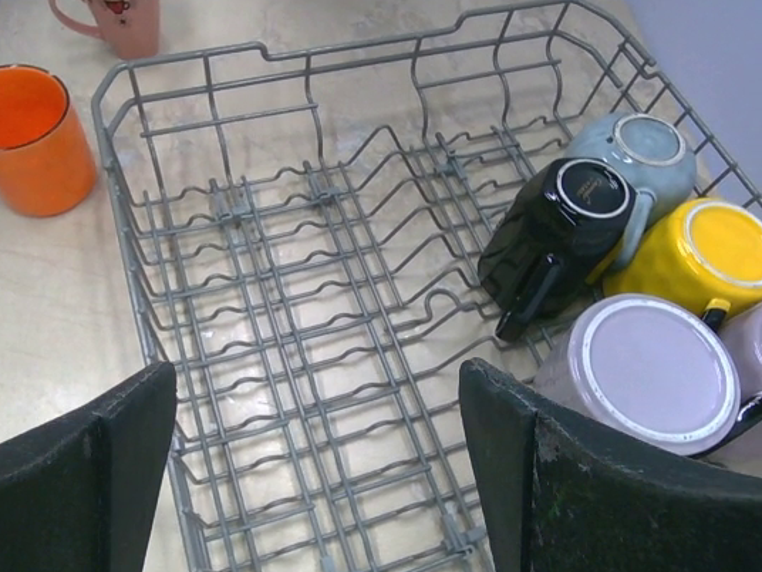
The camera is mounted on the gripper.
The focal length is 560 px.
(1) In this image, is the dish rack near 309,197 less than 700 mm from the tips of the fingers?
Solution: yes
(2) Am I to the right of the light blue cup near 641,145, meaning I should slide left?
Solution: no
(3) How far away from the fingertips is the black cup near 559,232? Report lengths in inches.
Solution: 10.5 in
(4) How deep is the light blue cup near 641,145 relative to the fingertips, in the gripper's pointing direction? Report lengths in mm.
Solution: 269 mm
